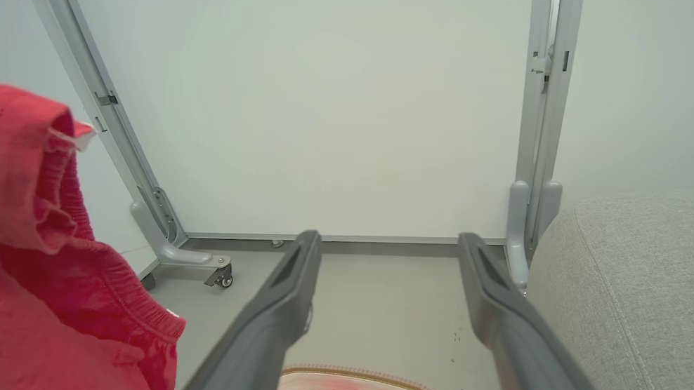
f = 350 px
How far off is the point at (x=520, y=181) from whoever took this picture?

Estimated at 29.9 inches.

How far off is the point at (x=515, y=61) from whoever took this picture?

Estimated at 26.3 inches.

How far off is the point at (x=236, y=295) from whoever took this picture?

Estimated at 37.3 inches.

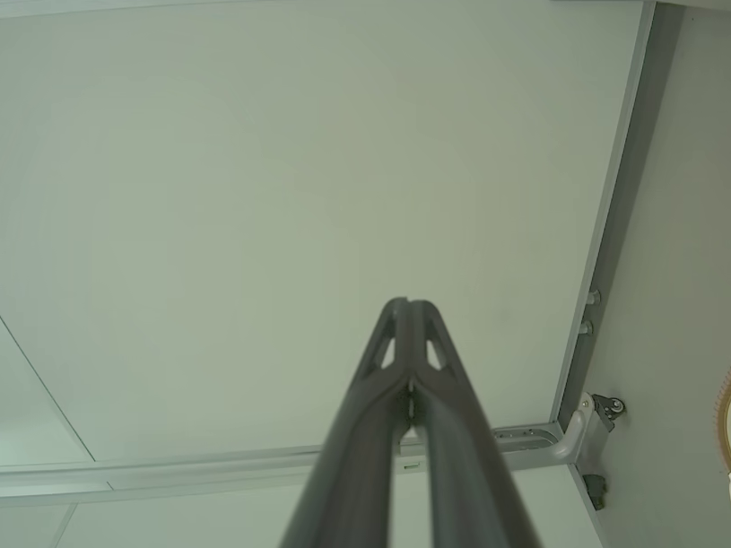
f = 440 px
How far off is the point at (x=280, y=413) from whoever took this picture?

Estimated at 43.6 inches.

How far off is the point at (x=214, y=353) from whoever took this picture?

Estimated at 39.5 inches.

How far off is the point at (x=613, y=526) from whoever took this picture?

Estimated at 37.6 inches.

